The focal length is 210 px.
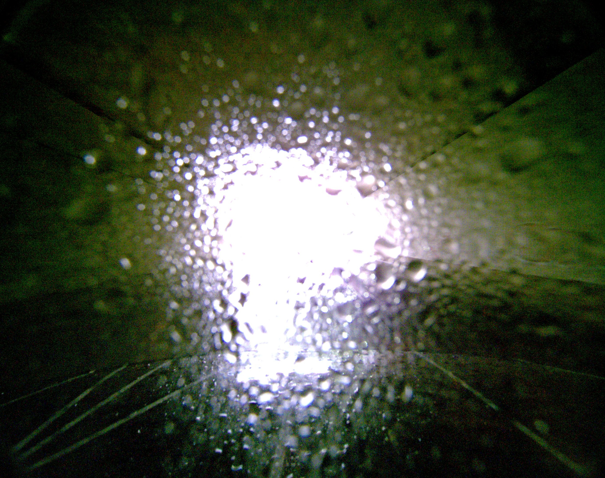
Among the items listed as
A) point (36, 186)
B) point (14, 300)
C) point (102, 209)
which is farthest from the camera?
point (102, 209)

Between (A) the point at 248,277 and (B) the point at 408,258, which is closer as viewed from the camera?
(A) the point at 248,277

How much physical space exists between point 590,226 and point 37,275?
1404 centimetres

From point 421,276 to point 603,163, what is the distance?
555cm

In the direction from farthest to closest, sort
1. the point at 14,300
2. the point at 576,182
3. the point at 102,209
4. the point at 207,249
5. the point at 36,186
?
the point at 207,249, the point at 102,209, the point at 576,182, the point at 36,186, the point at 14,300

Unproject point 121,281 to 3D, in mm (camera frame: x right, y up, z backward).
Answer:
(-6492, -1440, -7578)

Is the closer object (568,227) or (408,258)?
(568,227)

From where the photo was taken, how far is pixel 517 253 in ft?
24.2

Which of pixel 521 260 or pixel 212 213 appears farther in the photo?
pixel 212 213

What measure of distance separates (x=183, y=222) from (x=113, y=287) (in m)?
5.07

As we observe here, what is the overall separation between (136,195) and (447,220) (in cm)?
1430

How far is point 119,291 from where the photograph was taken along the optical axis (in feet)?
21.6

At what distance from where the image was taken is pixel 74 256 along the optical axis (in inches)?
238

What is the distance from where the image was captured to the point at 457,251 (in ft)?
34.1

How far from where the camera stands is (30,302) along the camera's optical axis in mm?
5063

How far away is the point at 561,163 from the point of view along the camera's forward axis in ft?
20.0

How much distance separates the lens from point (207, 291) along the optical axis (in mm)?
6540

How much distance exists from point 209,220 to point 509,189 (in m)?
15.6

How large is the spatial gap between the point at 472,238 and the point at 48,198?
575 inches

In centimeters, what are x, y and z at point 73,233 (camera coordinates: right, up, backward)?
(-652, 21, -603)

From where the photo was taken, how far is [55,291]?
219 inches

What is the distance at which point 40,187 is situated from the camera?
17.3 feet

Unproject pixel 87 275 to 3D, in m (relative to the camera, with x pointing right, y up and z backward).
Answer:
(-6.50, -1.04, -6.40)
